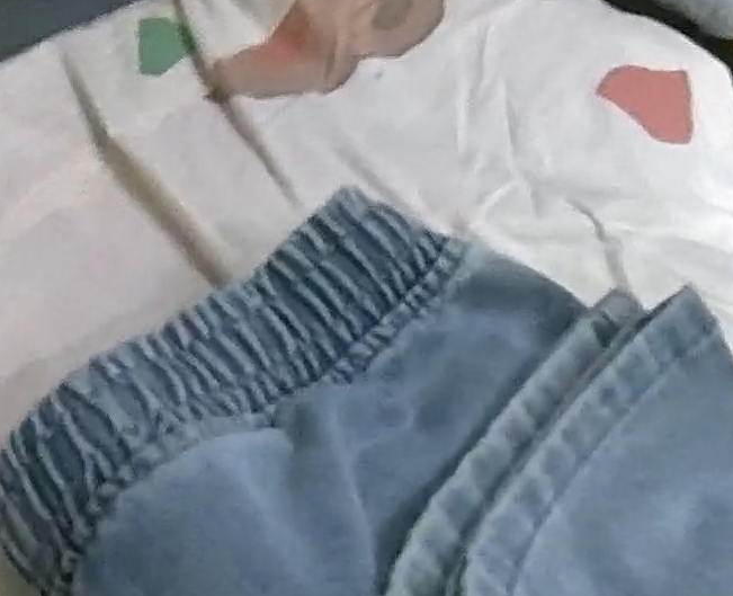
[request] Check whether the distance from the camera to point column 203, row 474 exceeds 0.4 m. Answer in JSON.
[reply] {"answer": false}
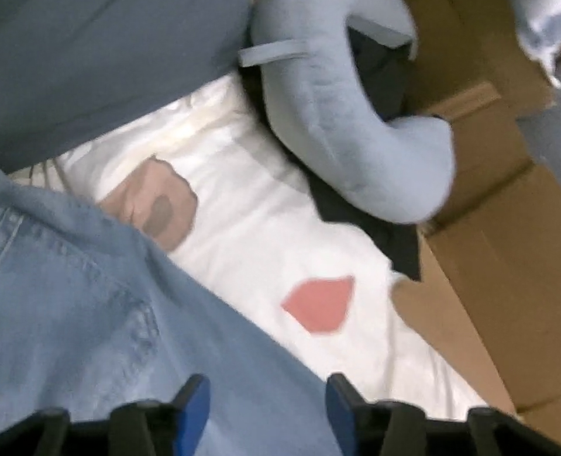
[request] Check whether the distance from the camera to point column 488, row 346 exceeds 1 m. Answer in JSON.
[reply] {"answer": false}
